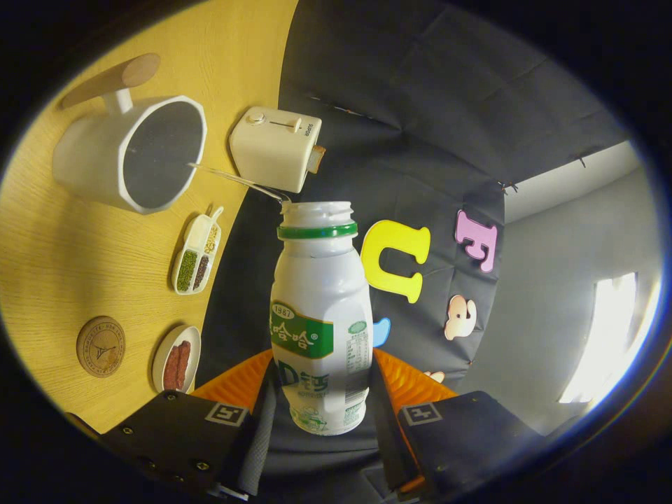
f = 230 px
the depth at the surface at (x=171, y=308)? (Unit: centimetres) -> 38.9 cm
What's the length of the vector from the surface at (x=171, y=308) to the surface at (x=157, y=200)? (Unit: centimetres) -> 38.4 cm
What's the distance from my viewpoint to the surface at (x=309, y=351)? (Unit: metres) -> 0.100 m
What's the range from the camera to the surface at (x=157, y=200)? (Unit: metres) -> 0.133 m
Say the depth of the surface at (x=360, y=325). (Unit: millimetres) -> 108 mm
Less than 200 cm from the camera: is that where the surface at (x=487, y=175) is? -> yes
